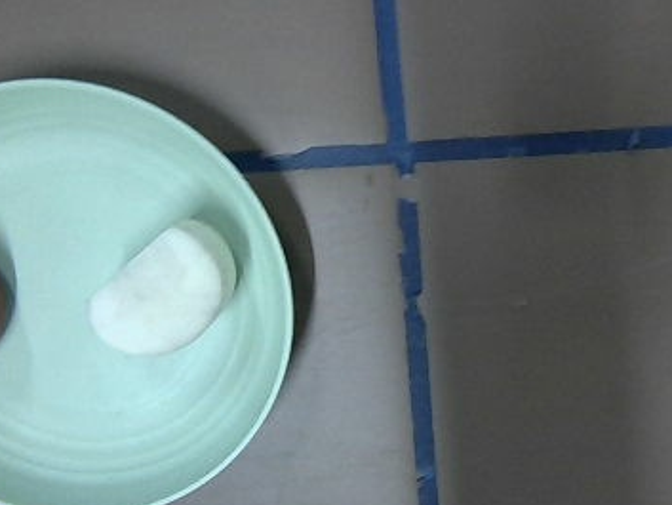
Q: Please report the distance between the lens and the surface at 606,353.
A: Around 41.2 cm.
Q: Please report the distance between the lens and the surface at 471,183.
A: Around 40.3 cm.
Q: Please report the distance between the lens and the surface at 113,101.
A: Around 38.8 cm.
